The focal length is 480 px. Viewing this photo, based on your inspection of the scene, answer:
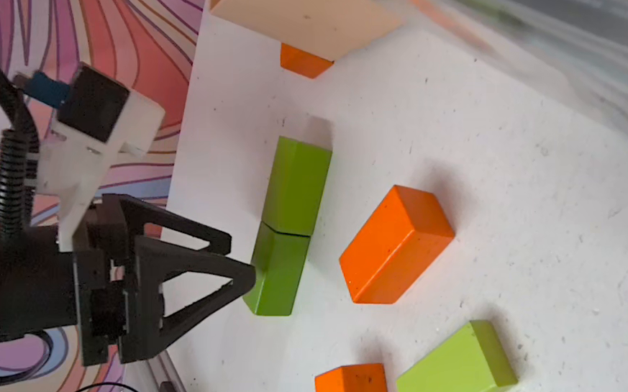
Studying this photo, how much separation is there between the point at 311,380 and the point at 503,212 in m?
0.19

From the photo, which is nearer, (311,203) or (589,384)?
(589,384)

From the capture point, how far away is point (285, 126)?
16.75 inches

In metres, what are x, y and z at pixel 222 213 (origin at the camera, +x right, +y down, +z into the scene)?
(-0.090, 0.020, 0.526)

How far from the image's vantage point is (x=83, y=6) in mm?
663

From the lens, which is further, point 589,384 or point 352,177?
point 352,177

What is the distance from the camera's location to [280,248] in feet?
1.16

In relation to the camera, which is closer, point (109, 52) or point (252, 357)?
point (252, 357)

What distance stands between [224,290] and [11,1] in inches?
19.40

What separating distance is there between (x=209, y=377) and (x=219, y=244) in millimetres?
178

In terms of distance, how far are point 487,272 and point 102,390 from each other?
0.72 metres

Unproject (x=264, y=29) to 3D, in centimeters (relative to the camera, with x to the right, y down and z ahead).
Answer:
(-2.8, -9.8, 32.8)

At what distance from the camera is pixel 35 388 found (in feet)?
2.40

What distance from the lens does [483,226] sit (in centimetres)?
22.5

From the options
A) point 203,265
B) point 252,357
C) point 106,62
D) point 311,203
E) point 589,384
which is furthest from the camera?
point 106,62

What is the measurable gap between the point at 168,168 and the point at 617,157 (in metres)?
0.64

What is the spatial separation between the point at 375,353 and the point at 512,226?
0.386 feet

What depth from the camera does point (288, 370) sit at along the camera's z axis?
1.199 feet

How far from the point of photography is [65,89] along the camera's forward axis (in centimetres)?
29.0

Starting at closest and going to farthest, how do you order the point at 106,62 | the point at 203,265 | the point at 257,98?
the point at 203,265, the point at 257,98, the point at 106,62

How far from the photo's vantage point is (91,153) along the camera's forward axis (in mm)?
290

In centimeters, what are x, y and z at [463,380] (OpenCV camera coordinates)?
(6.7, 7.7, 20.4)

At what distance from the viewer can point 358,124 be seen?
332 mm
